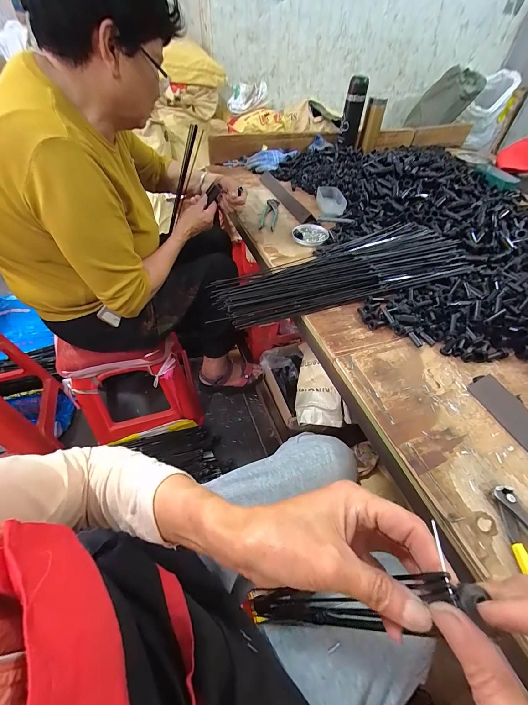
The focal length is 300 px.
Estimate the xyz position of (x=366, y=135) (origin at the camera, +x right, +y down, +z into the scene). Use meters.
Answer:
(0.366, -0.776, 1.087)

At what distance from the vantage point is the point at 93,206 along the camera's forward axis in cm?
53.0

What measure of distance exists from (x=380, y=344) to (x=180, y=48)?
73.65 inches

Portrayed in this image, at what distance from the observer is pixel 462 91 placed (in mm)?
1919

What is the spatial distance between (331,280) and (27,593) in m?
0.58

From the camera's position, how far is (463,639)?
0.478 ft

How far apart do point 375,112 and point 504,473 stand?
45.28 inches

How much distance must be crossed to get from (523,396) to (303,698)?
1.630ft

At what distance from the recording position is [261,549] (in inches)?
7.47

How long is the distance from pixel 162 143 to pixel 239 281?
5.600 ft

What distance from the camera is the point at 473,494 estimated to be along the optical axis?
0.37 m

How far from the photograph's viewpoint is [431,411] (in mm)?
448

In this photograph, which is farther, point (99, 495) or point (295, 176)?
point (295, 176)

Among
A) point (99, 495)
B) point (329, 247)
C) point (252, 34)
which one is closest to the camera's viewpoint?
point (99, 495)

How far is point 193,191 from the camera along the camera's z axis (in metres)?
0.82

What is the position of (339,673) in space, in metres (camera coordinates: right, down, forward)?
(0.089, 0.374, 0.355)

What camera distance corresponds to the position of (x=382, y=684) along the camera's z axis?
35.7 centimetres

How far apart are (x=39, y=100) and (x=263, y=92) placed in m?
1.94

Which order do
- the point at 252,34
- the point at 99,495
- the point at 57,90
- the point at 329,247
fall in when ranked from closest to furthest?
the point at 99,495, the point at 57,90, the point at 329,247, the point at 252,34

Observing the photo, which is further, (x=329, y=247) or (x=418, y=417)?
(x=329, y=247)

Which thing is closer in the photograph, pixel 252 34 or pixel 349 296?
pixel 349 296

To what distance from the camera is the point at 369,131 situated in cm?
107.0

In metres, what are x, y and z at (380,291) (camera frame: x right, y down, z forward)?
(0.230, -0.120, 0.604)
